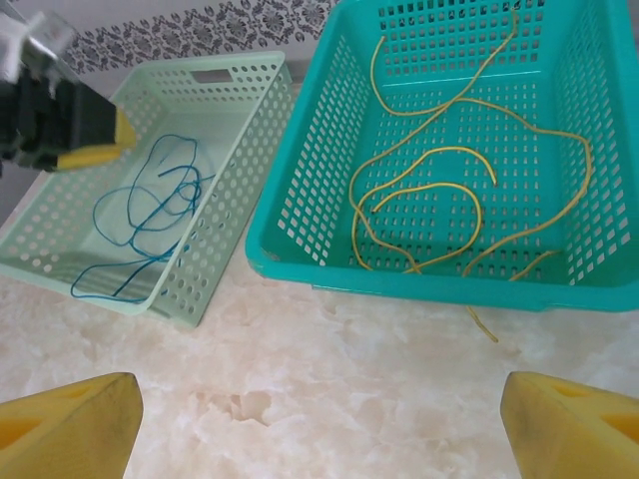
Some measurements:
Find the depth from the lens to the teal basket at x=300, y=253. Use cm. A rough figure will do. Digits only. 34
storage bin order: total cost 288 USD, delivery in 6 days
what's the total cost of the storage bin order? The storage bin order costs 288 USD in total.
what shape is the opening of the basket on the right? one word Rectangular
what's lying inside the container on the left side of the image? blue cable
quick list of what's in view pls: two plastic baskets, blue and yellow cables, marbled surface, yellow and black gripper parts
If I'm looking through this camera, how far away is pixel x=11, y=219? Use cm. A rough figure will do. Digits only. 61
